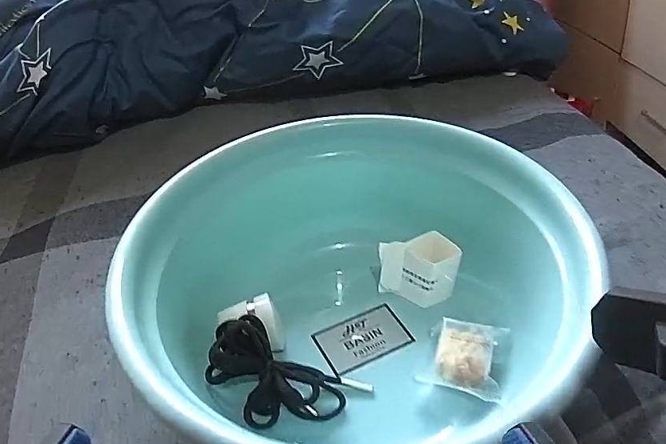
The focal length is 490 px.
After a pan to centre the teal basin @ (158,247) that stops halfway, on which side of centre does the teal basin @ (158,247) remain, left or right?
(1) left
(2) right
1
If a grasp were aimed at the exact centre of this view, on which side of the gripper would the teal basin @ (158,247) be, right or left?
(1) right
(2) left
2
